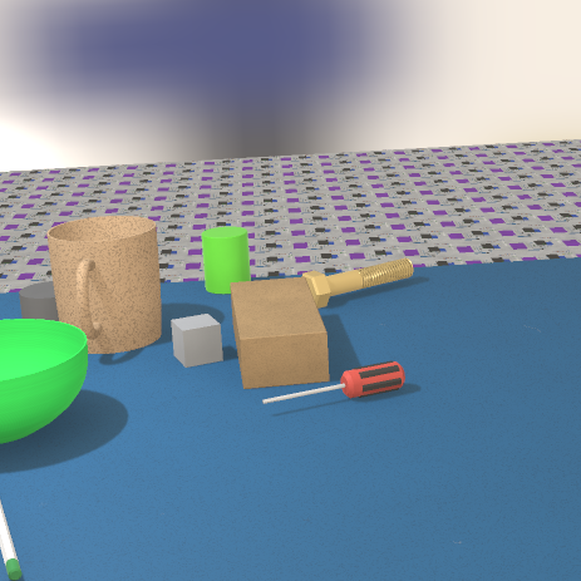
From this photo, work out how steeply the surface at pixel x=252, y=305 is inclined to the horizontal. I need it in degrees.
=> 0
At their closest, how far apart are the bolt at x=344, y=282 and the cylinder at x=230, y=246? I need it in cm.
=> 7
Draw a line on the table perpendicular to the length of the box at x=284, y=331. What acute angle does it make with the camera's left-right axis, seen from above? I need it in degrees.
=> 5
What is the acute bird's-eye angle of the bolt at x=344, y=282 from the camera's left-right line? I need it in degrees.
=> 32
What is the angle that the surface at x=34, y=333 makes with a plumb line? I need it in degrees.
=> 4
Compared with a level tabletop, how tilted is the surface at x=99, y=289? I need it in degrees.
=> 89
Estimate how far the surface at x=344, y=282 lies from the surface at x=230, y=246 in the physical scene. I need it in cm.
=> 12
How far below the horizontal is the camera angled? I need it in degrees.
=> 17
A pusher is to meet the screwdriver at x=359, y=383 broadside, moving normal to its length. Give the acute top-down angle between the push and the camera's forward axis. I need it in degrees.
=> 21
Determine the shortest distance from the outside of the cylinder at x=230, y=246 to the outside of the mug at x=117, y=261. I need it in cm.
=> 10
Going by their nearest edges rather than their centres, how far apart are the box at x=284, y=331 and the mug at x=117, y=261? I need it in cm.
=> 6
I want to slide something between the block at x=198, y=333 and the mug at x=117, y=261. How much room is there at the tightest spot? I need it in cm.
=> 4
